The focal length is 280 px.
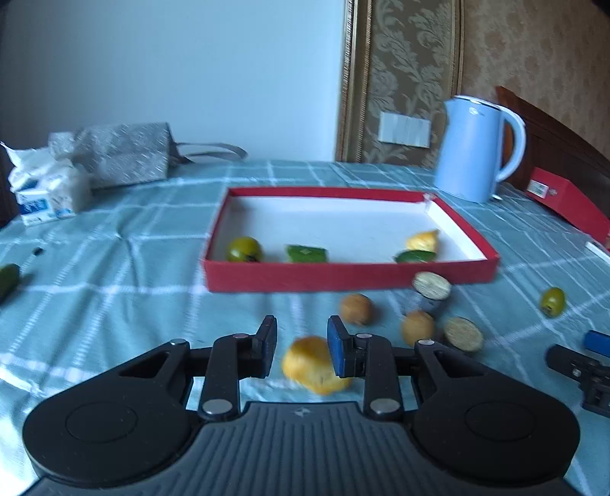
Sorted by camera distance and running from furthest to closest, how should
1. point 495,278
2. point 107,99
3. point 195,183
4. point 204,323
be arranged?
point 107,99
point 195,183
point 495,278
point 204,323

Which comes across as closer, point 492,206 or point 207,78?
point 492,206

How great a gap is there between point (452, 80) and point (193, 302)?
3.065 ft

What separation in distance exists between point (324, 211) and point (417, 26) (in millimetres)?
711

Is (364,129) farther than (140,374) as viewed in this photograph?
Yes

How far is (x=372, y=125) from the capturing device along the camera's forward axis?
2.408 feet

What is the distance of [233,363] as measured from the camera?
0.266 feet

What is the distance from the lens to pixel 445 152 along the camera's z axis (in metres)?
0.560

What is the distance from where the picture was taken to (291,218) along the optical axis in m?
0.373

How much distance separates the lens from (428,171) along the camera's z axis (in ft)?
2.328

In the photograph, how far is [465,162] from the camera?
52.1cm

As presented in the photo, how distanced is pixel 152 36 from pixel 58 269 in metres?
0.707

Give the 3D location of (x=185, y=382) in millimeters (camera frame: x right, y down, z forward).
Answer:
(-38, 41, 80)

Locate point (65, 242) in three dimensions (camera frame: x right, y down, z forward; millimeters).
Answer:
(-328, -15, 296)

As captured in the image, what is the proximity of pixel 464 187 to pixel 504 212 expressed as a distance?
11.1 centimetres

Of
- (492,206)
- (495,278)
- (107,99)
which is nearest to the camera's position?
(495,278)

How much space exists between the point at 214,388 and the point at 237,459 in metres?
0.025

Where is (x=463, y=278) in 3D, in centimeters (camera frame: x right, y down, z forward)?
(17.1, 2.6, 26.8)

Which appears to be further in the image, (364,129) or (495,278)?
(364,129)

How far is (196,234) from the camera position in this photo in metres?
0.339

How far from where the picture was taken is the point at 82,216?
36.5 centimetres

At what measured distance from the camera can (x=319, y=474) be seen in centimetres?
4.1

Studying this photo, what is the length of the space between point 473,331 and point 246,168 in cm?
53.5
